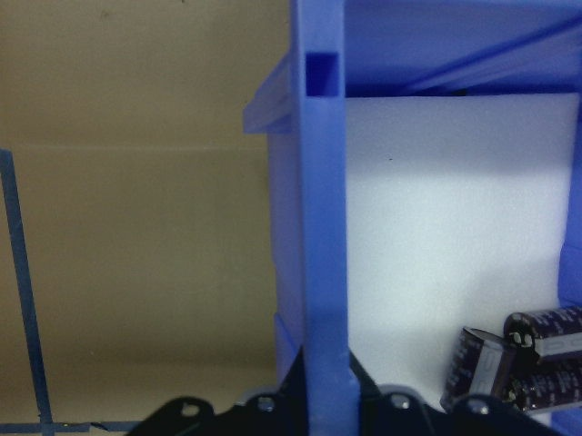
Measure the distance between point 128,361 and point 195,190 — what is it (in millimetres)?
152

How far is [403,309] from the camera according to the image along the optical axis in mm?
256

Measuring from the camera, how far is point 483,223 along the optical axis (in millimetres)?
252

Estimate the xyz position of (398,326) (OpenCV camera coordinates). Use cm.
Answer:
(6.4, 6.7, 25.8)

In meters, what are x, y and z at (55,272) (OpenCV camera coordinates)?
(-0.182, 0.042, 0.319)

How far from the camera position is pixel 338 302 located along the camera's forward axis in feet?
0.336

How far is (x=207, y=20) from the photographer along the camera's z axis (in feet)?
0.932

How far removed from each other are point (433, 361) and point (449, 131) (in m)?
0.142

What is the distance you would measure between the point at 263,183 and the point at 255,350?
0.137 m

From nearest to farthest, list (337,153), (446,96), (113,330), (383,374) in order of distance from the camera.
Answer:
1. (337,153)
2. (446,96)
3. (383,374)
4. (113,330)

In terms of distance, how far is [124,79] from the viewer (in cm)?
29.0

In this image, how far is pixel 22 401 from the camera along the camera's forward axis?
13.48 inches

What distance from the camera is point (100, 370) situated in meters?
0.340

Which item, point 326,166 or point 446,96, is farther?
point 446,96

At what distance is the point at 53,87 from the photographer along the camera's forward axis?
0.289 meters

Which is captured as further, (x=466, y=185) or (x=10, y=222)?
(x=10, y=222)

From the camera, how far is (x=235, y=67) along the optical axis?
0.292 metres

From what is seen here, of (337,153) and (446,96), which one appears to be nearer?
(337,153)

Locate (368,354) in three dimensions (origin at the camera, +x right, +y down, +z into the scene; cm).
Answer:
(4.6, 8.5, 25.9)

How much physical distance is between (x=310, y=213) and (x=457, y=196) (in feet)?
0.577

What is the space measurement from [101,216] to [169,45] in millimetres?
133

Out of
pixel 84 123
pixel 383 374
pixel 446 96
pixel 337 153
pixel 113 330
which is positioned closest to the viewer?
pixel 337 153

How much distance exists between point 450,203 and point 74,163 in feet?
0.846
